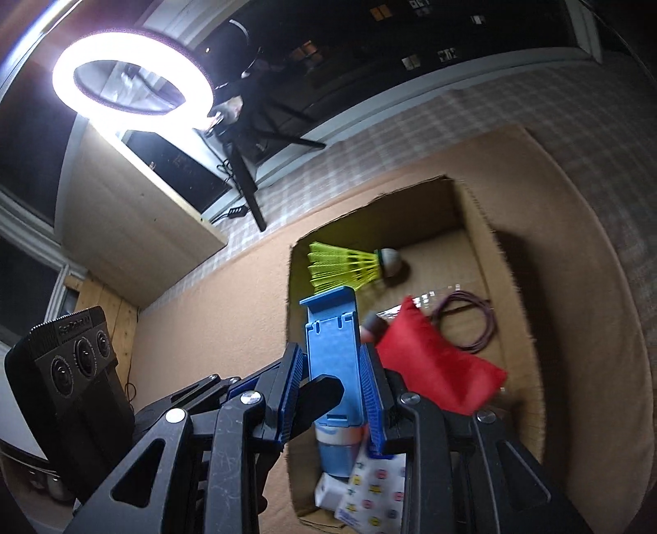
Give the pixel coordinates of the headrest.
I'd need a view that shows the headrest, and this one doesn't.
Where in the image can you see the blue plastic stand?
<331, 349>
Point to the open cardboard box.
<485, 263>
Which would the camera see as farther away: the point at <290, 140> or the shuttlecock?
the point at <290, 140>
